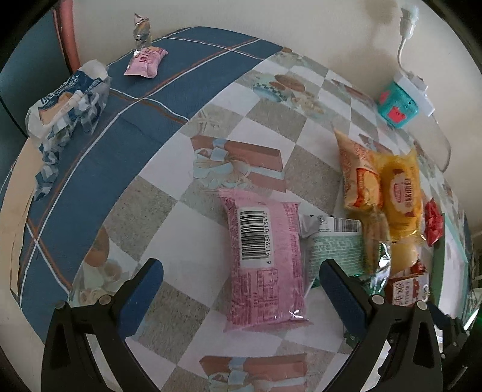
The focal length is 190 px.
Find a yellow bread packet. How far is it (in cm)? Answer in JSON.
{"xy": [357, 159], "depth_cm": 15.9}
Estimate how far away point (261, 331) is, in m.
0.12
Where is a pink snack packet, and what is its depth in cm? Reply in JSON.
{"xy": [267, 270], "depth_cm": 10.8}
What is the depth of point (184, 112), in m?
0.19
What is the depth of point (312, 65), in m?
0.30
